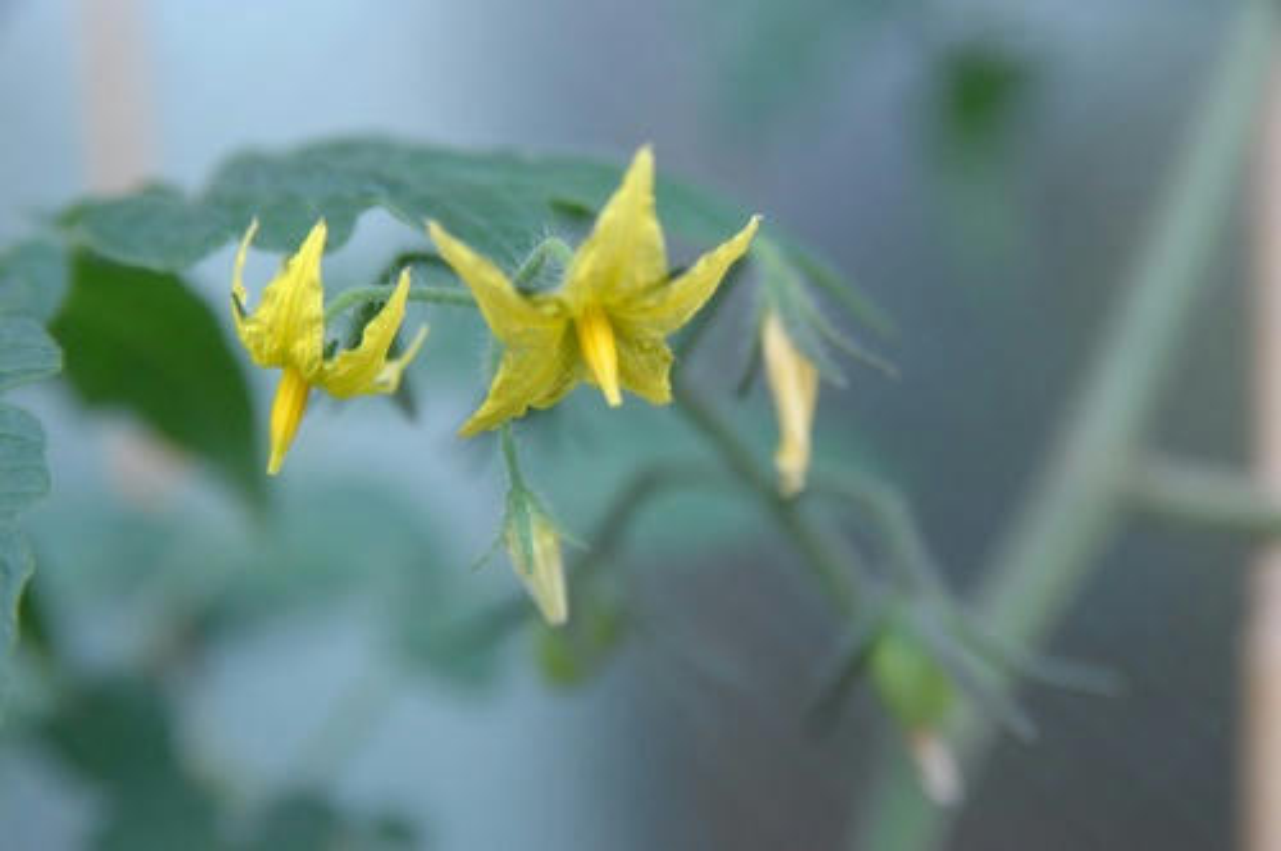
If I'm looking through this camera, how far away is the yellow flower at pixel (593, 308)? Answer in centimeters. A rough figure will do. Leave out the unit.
15
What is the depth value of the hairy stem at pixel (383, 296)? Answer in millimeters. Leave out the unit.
154
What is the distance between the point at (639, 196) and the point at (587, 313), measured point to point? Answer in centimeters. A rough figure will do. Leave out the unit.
1
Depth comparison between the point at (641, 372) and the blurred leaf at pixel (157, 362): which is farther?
blurred leaf at pixel (157, 362)
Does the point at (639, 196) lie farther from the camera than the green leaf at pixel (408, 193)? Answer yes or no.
no
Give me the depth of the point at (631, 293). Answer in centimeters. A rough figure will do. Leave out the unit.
15
